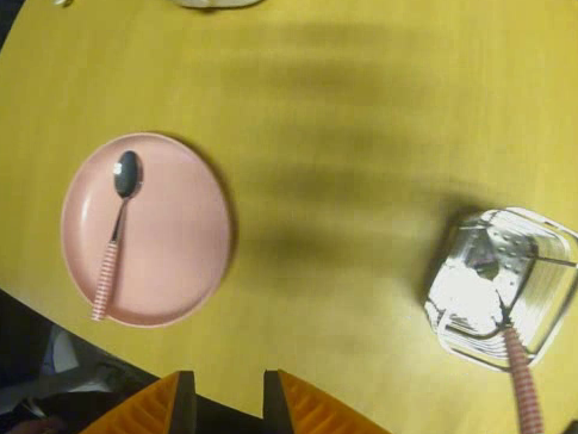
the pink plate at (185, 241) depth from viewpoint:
36.7 centimeters
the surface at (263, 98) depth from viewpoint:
35.5 centimeters
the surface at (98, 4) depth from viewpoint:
43.1 centimeters
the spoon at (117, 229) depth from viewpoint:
38.2 centimeters
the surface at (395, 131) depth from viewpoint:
32.1 centimeters
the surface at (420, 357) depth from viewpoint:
30.5 centimeters
